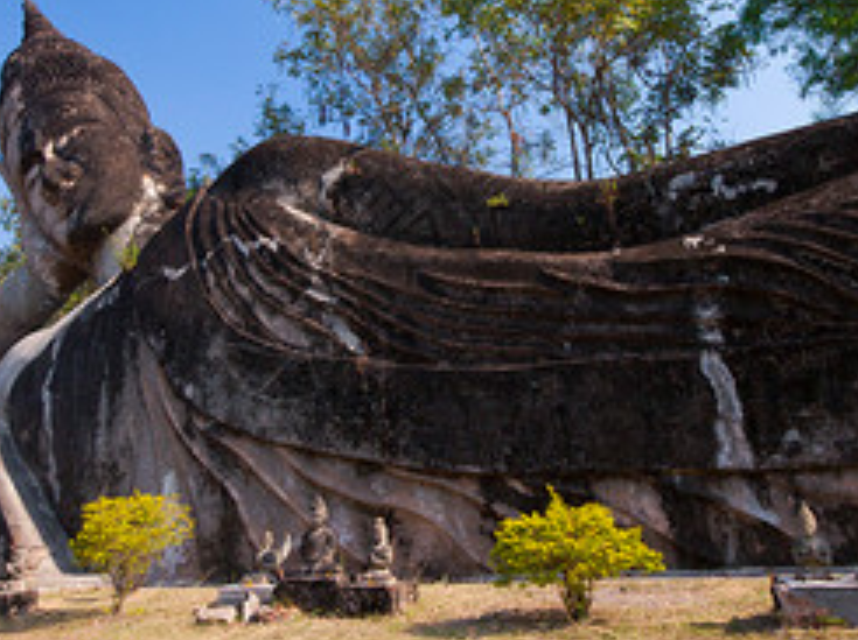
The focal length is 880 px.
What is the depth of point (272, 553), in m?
6.746
